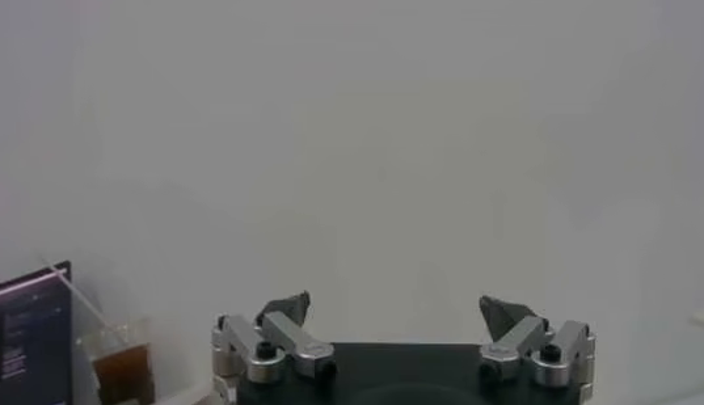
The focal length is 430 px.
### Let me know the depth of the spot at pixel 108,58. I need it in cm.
70.7 cm.

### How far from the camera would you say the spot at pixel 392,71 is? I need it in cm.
61.6 cm.

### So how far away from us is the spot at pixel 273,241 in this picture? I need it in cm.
I'd estimate 64.9 cm.

